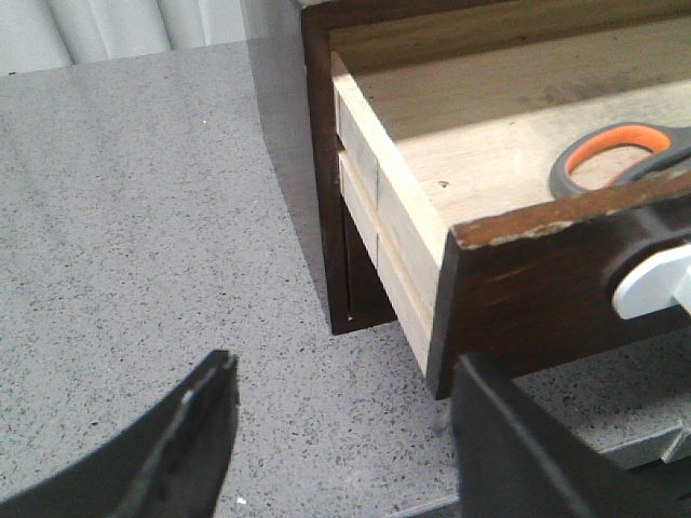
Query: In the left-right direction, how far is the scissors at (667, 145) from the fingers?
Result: Right: 0.164 m.
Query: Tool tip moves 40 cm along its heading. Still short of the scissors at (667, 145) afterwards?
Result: No.
